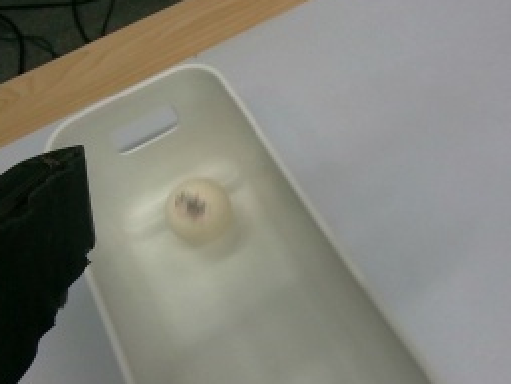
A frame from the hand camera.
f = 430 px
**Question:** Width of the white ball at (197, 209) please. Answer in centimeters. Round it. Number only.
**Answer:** 4

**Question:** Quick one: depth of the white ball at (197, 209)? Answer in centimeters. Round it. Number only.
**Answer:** 25

